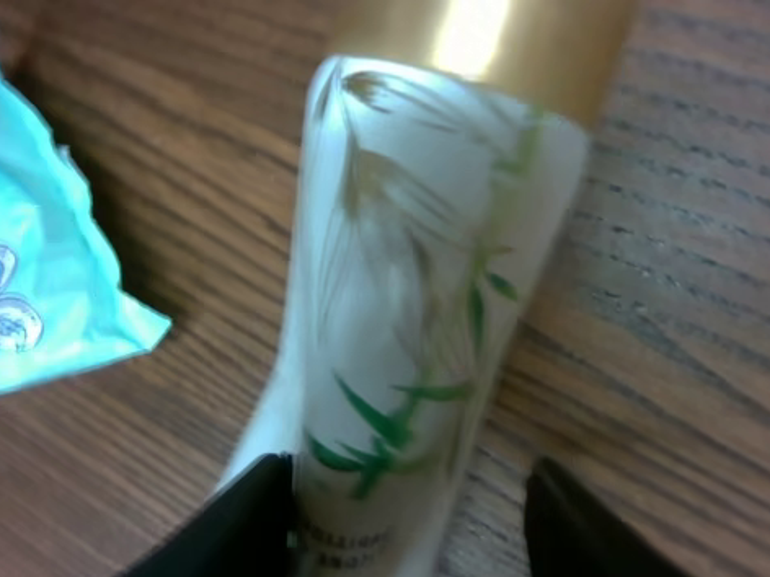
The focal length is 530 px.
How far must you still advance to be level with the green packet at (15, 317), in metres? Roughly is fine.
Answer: 0.03 m in the pointing direction.
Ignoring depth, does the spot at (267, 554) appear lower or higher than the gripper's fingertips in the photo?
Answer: The spot at (267, 554) is lower in the photo.
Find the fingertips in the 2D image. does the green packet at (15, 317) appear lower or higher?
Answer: The green packet at (15, 317) is higher in the 2D image.
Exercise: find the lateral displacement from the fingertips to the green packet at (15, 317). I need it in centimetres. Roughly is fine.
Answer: 9 cm left.
